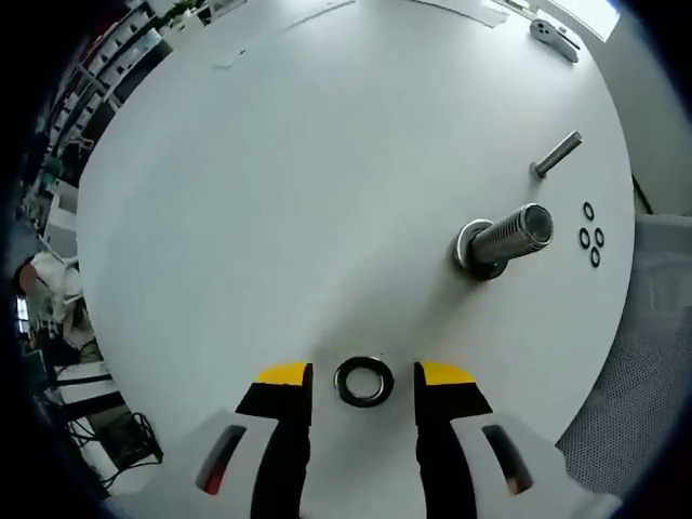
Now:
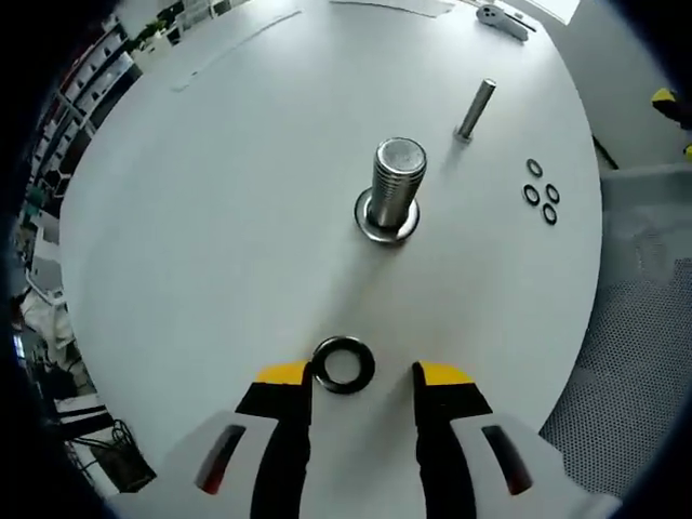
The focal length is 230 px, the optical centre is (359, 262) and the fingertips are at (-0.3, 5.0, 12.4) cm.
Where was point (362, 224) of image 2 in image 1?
[458, 256]
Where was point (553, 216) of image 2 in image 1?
[597, 259]
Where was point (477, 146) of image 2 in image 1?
[547, 185]
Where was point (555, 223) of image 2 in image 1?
[598, 266]
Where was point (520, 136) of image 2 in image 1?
[579, 176]
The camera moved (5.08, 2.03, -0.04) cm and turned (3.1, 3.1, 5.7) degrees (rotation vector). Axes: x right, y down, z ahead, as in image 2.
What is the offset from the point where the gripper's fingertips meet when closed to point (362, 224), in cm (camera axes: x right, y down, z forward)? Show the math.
In image 1: (458, 256)
Lens distortion: too large to triangulate
Depth by eye ≈ 13.0 cm
Right of the camera = (x − centre x) × depth ÷ focal length = (362 − 359) × 13.0 ÷ 230 = 0.2 cm
Down from the camera = (y − centre y) × depth ÷ focal length = (224 − 262) × 13.0 ÷ 230 = -2.1 cm
Offset = (right, down, depth) − fingertips = (0.2, -2.1, 13.0) − (-0.3, 5.0, 12.4) = (0.5, -7.1, 0.6) cm
If I closed now, would that point be between the fingertips? no
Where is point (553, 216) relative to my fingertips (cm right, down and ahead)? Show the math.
In image 1: (597, 259)
Lens distortion: noticeable, but triangulation still works here
Corrected for the turn = (597, 259) rotated by (-3.1, -3.1, -5.7) degrees = (571, 249)
Disparity in y = 249 − 216 = 33 px
Pixels from centre = 249 − 262 = -13 px
Depth = (focal length × move down − pixels from centre × move ahead) ÷ disparity = (230 × 2.03 − (-13) × (-0.04)) ÷ 33 = (466.9 − 0.52) ÷ 33 = 466.38 ÷ 33 = 14.1 cm
Right of the camera ≈ 16.5 cm
Down from the camera ≈ -3.9 cm
Offset = (right, down, depth) − fingertips = (16.5, -3.9, 14.1) − (-0.3, 5.0, 12.4) = (16.8, -8.9, 1.7) cm
If I closed now, would that point be between the fingertips? no
